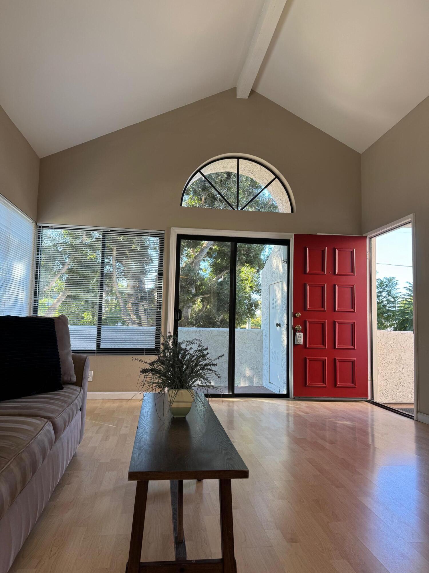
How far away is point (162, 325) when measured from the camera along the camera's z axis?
4945mm

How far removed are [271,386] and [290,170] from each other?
2882 mm

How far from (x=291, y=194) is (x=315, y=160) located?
596 millimetres

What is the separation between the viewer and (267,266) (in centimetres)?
538

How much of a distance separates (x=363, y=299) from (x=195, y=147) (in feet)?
9.75

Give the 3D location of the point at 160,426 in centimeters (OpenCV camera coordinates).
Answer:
(-25, 64, 183)

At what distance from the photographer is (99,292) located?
4863 mm

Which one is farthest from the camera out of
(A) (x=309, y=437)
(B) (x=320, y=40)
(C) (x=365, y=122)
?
(C) (x=365, y=122)

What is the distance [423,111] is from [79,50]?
3502mm

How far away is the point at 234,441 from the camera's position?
126 inches

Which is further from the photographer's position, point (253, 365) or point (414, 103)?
point (253, 365)

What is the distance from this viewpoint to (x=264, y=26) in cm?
399

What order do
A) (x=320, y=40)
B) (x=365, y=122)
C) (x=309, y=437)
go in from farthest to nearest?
(x=365, y=122)
(x=320, y=40)
(x=309, y=437)

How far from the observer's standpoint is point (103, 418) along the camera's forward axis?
12.6 ft

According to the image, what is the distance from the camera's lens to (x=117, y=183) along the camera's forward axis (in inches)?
197

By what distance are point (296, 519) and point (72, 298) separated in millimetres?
3699

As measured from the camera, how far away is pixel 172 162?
5141mm

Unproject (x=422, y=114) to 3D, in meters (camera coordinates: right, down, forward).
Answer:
(2.21, -1.82, 4.24)

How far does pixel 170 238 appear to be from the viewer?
5043 mm

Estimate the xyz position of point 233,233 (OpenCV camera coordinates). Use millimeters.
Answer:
(244, -690, 5184)

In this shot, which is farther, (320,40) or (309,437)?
(320,40)

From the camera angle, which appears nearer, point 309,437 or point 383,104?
point 309,437

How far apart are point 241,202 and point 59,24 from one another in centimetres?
281
